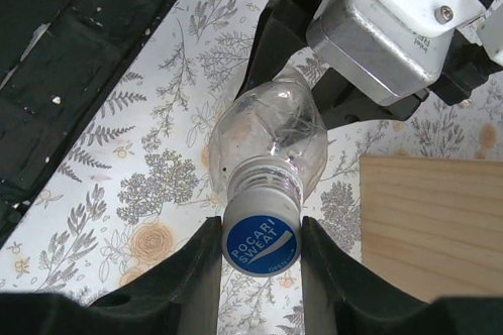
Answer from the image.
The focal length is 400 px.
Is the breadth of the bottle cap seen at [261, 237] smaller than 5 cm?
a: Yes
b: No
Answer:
a
